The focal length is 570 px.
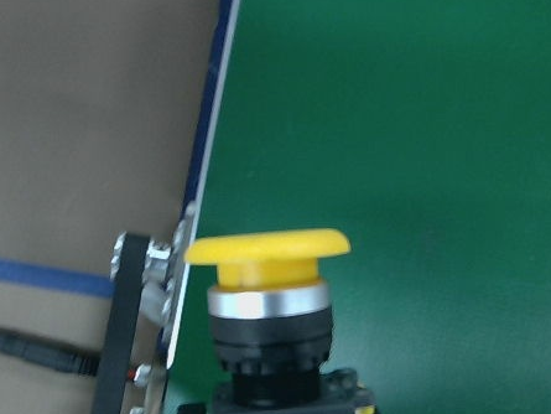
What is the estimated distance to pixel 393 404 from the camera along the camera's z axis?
0.677 feet

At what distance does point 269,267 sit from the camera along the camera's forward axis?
128mm

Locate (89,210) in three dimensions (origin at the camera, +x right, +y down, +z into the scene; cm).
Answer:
(-8.5, 0.1, 25.7)

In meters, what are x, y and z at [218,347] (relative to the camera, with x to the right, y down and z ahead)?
(-0.013, 0.032, 0.130)

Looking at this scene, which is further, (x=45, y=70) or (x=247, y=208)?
(x=45, y=70)

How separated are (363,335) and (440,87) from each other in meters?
0.093

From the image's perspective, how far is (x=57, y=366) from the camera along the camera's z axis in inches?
9.84

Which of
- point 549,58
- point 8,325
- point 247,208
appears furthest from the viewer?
point 8,325

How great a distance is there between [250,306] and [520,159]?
0.447ft

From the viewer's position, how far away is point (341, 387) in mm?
135

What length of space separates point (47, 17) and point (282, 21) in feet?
0.393

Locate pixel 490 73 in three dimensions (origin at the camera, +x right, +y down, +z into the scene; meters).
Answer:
(0.077, -0.048, 0.214)

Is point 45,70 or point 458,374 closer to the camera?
point 458,374

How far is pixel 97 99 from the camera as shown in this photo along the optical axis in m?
0.258

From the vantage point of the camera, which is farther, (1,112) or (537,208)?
(1,112)

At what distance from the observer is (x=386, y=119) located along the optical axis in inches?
8.18

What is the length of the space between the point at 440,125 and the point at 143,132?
0.130 metres

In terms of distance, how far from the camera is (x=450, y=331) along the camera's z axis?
210 millimetres

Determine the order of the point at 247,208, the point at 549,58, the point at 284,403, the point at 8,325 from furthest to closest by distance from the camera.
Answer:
the point at 8,325 > the point at 549,58 > the point at 247,208 > the point at 284,403

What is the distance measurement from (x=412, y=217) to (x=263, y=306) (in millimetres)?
100

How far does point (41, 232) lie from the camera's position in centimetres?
25.3

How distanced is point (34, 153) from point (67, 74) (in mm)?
38

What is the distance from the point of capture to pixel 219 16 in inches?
10.53
